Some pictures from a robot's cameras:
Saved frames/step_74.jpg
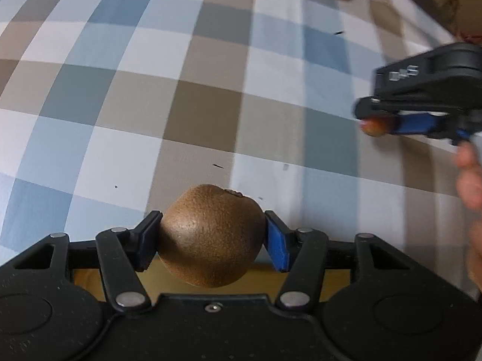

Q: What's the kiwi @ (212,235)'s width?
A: My estimate is 4.9 centimetres.
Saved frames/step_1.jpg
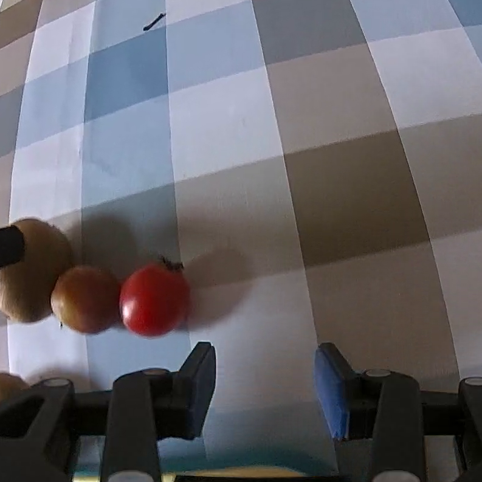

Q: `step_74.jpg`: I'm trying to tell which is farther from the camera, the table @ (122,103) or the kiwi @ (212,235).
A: The table is further.
